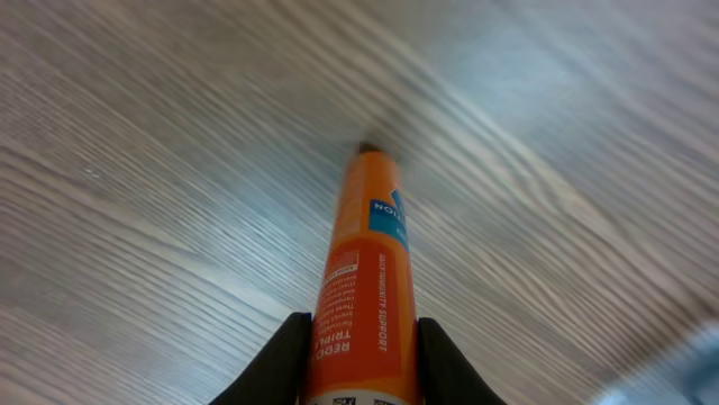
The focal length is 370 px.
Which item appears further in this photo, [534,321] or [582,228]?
[534,321]

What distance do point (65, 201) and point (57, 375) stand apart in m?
0.154

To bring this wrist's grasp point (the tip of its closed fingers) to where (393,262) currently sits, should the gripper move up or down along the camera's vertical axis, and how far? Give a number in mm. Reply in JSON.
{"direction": "up", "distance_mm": 18}

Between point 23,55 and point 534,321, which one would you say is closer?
point 23,55

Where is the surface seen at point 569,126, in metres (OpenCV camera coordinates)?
(0.099, -0.036, 0.172)

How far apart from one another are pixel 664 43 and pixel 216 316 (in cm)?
27.6

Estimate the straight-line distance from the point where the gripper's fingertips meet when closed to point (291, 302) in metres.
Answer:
0.139

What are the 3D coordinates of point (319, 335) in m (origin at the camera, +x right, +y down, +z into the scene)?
(-0.009, 0.029, 0.080)

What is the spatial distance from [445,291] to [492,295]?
1.08 inches

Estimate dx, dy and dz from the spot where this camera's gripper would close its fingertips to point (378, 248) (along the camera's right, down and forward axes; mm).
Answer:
(6, -21, 7)

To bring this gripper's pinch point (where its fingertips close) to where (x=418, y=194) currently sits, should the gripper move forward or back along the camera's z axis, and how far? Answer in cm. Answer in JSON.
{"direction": "forward", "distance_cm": 9.5}

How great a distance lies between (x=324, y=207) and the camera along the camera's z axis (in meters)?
0.197

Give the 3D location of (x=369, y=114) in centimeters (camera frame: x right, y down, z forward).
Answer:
(0.4, -4.3, 17.5)

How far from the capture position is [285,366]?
6.7 cm

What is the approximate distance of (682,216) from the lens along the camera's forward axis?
0.186 meters

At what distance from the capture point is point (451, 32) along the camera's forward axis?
0.522 ft

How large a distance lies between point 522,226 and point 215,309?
0.629 ft

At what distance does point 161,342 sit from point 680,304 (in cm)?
32.5

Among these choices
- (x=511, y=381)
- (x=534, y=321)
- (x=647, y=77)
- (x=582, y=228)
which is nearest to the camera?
(x=647, y=77)

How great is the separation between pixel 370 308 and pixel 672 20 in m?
0.177

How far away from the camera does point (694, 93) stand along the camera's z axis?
0.533ft

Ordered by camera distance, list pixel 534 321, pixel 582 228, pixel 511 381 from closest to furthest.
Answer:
pixel 582 228, pixel 534 321, pixel 511 381

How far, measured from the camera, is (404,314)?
8.4cm

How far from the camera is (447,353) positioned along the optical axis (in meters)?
0.072

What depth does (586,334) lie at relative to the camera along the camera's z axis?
221mm

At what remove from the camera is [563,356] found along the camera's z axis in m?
0.229

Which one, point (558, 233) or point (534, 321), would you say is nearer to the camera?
point (558, 233)
